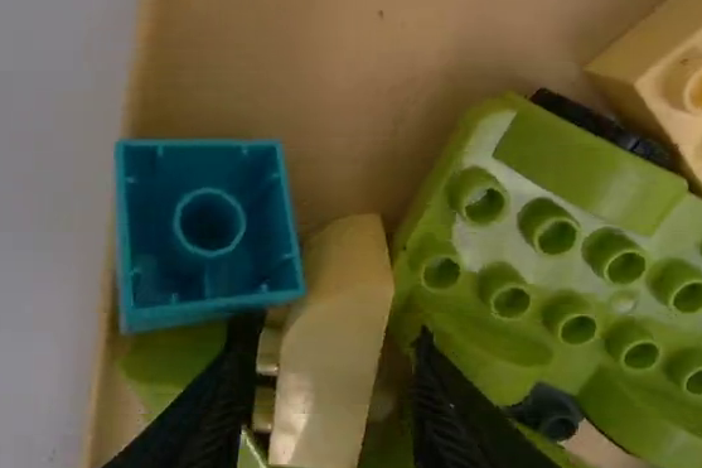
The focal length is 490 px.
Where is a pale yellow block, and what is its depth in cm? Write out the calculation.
Pixel: (334, 376)
Opposite edges: (284, 332), (379, 351)
Size in the image = √((379 − 284)² + (351 − 332)²) = 97 px
Physical size ≈ 1.9 cm
Depth = focal length × physical size / size in the image = 490 × 1.9 / 97 = 9.6 cm
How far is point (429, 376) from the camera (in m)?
0.08
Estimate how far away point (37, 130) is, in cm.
11.9
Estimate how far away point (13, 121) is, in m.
0.12
